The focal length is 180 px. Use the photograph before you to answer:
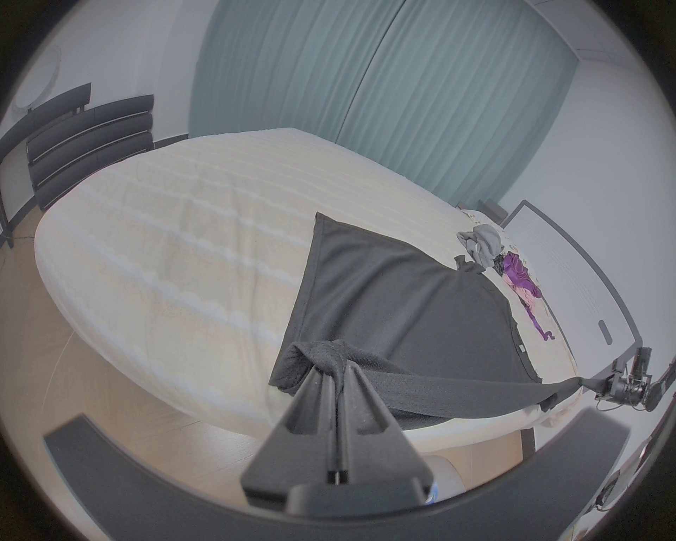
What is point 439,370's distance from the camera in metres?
0.215

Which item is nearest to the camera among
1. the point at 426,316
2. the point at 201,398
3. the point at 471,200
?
the point at 201,398

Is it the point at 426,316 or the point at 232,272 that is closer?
the point at 232,272

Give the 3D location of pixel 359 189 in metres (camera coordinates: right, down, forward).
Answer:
(0.071, -0.261, 0.558)

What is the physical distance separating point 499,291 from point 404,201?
48.1 cm

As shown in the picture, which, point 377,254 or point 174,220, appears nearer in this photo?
point 174,220

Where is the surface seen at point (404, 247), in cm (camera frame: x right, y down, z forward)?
(14.3, -5.0, 37.7)

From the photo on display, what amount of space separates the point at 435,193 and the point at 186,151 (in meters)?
1.858

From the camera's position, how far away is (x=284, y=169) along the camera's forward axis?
0.462m

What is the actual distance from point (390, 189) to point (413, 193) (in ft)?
0.807

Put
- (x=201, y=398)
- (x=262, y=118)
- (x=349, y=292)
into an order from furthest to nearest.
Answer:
(x=262, y=118) > (x=349, y=292) > (x=201, y=398)

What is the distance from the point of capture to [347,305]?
0.223 metres

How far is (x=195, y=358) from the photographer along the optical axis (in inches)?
5.00

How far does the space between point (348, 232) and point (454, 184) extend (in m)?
1.740

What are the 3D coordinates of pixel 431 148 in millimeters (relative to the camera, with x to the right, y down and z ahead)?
(808, -1055, 1287)

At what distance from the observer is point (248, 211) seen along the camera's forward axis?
0.282 m

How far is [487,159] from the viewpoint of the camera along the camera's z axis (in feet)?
4.029

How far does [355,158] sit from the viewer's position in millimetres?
958

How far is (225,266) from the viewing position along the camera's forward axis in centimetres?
19.9

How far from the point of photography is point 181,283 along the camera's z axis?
0.161 m

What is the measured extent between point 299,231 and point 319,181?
0.264 m

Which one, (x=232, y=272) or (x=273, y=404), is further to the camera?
(x=232, y=272)

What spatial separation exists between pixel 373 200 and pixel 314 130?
1296 millimetres
